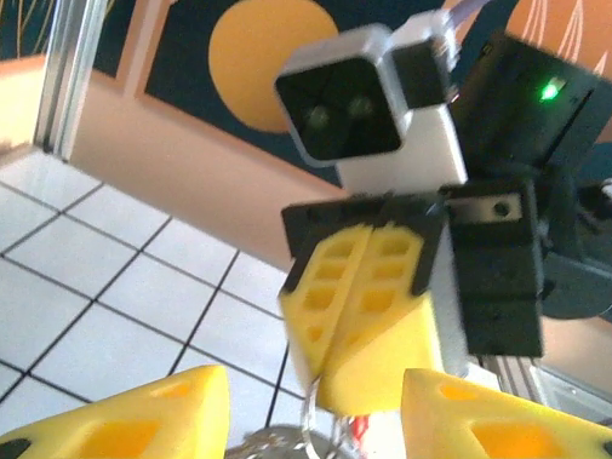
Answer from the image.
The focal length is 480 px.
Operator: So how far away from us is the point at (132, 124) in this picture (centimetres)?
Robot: 68.2
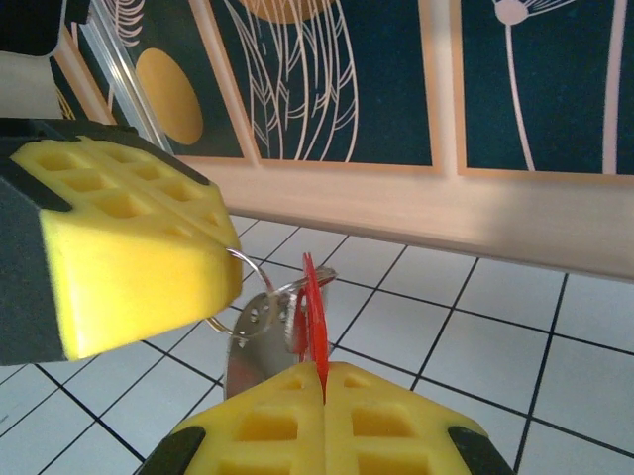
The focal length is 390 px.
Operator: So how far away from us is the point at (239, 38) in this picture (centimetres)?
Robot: 56.1
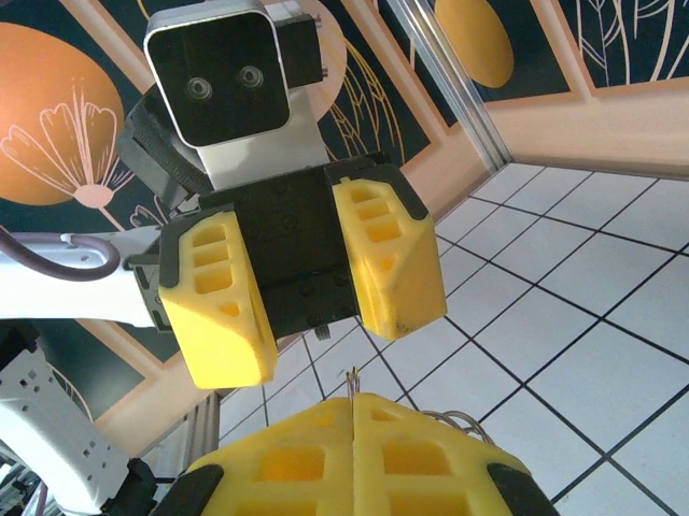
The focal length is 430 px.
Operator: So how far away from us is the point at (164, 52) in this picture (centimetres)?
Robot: 13.7
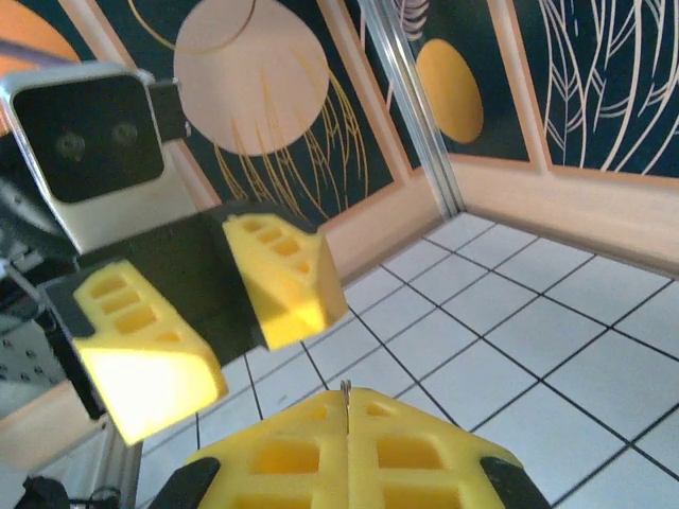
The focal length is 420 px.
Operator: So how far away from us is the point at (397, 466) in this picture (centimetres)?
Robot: 7.2
